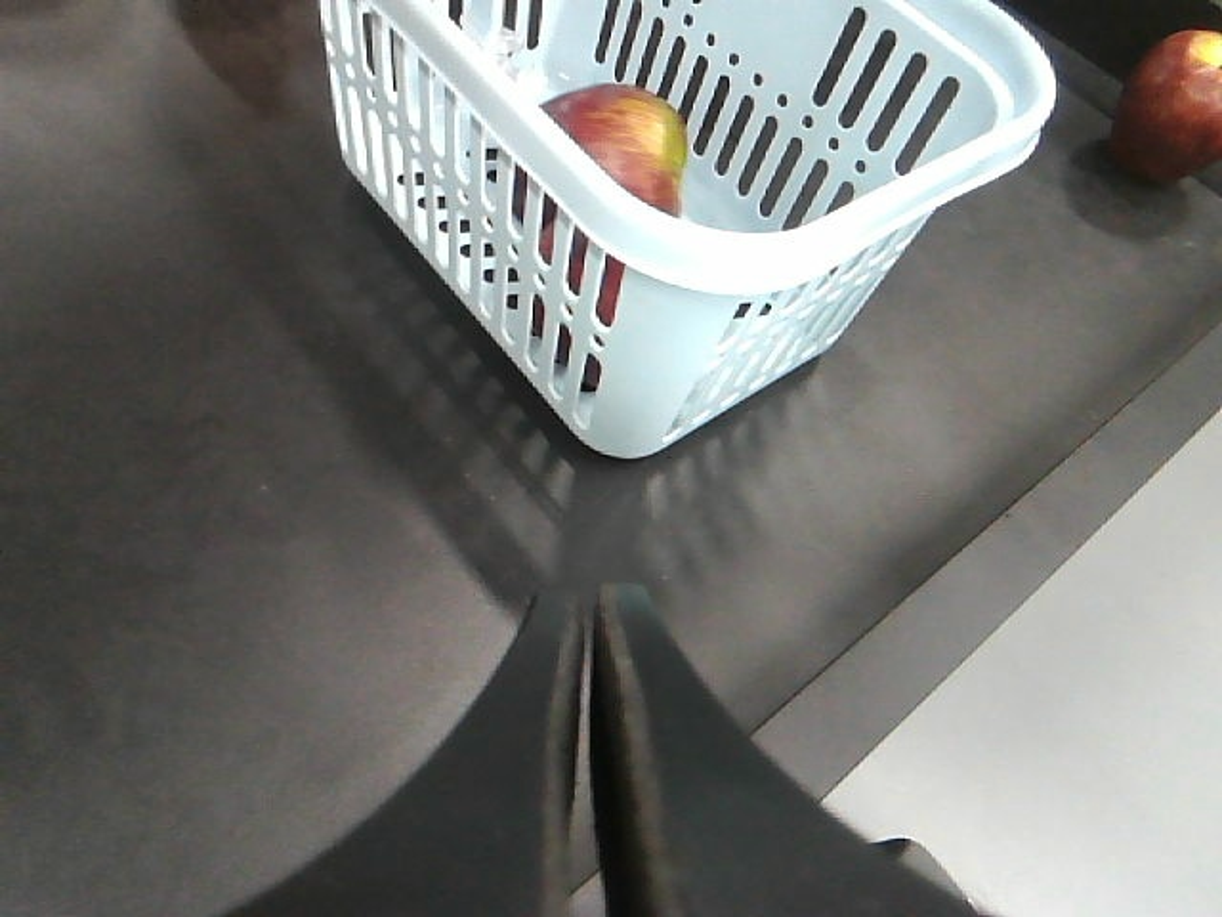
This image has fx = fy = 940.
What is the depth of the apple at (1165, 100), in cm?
51.9
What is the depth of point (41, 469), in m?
0.344
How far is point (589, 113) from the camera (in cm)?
40.8
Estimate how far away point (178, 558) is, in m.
0.334
